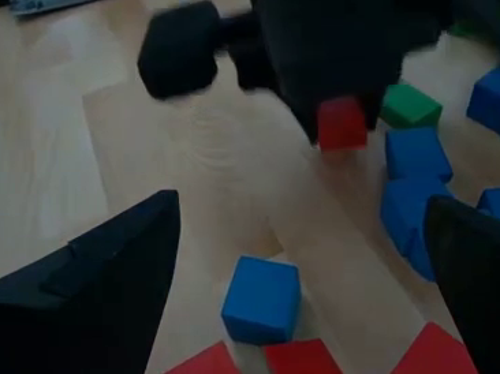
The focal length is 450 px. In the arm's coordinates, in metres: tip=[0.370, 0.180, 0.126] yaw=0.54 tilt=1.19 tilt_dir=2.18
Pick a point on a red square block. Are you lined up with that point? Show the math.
Red square block: at (436, 358)
Where the gripper would land if lowered vertically: below the image
Offset right in the image ≈ 0.044 m
Offset up in the image ≈ 0.000 m
Image right, in the arm's axes = (cos(yaw), sin(yaw)) = (cos(0.54), sin(0.54)) = (0.858, 0.514)
Image up, in the arm's axes = (-sin(yaw), cos(yaw)) = (-0.514, 0.858)
Move = offset right * image right + offset up * image up = 0.044 * (0.858, 0.514) + 0.000 * (-0.514, 0.858) = (0.038, 0.023) m
New position = tip + move = (0.370, 0.180) + (0.038, 0.023) = (0.408, 0.203) m
Distance to move = sqrt(0.038^2 + 0.023^2) = 0.044 m
Lined up (within 0.02 m)? 0.044 >= 0.02, so no
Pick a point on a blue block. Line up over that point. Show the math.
Blue block: at (262, 298)
Where the gripper would land if lowered vertically: below the image
Offset right in the image ≈ -0.025 m
Offset up in the image ≈ 0.029 m
Image right, in the arm's axes = (cos(yaw), sin(yaw)) = (cos(0.54), sin(0.54)) = (0.858, 0.514)
Image up, in the arm's axes = (-sin(yaw), cos(yaw)) = (-0.514, 0.858)
Move = offset right * image right + offset up * image up = -0.025 * (0.858, 0.514) + 0.029 * (-0.514, 0.858) = (-0.036, 0.012) m
New position = tip + move = (0.370, 0.180) + (-0.036, 0.012) = (0.334, 0.192) m
Distance to move = sqrt((-0.036)^2 + 0.012^2) = 0.038 m
Lined up before moving (within 0.02 m)? 0.038 >= 0.02, so no
